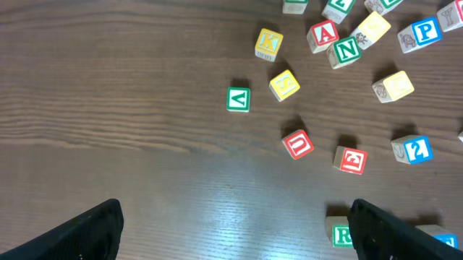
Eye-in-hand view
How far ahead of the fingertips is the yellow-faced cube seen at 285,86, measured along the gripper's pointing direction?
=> approx. 23.5 centimeters
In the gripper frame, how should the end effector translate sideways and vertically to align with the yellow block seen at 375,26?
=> 18.2 centimeters to the right / 6.1 centimeters up
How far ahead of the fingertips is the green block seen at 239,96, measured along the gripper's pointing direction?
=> approx. 23.4 centimeters
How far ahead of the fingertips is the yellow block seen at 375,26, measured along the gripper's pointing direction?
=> approx. 25.8 centimeters
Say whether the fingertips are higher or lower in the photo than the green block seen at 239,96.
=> lower
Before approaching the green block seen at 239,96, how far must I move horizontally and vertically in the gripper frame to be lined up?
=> 0.8 centimeters to the right / 2.7 centimeters down
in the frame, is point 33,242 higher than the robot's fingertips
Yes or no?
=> no
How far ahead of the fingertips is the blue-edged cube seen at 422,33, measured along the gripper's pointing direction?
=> approx. 24.9 centimeters
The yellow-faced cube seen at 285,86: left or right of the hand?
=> right
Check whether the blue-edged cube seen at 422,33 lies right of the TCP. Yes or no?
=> yes
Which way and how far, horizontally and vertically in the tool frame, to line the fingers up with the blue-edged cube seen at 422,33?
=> 23.9 centimeters to the right / 5.3 centimeters up
